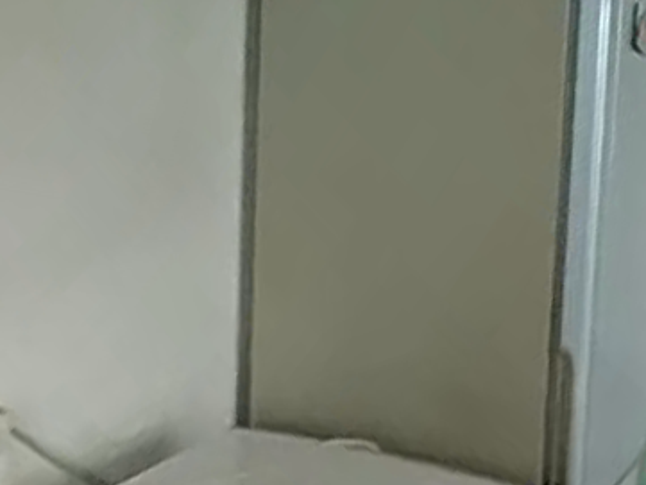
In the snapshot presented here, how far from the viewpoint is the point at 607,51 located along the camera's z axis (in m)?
1.68

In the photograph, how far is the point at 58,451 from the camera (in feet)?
5.08

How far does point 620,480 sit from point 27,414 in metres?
0.97

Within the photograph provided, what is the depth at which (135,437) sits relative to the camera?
5.500 feet

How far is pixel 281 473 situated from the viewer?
5.202 feet

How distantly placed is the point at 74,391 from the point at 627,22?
0.95 metres

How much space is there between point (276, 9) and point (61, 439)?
78.9cm

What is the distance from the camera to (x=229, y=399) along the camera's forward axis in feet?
6.13

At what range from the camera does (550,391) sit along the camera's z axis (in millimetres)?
1727

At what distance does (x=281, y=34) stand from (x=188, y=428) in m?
0.66

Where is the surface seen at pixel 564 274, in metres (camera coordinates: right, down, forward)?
(0.346, 0.046, 1.701)

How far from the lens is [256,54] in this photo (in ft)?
6.29

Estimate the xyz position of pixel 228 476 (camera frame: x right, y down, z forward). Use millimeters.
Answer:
(-130, 320, 1581)

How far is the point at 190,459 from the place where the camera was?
1565mm

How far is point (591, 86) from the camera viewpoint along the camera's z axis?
1.67 meters

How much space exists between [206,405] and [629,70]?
83.4 cm

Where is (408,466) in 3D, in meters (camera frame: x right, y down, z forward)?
(0.117, 0.307, 1.612)

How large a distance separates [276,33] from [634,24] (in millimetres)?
564
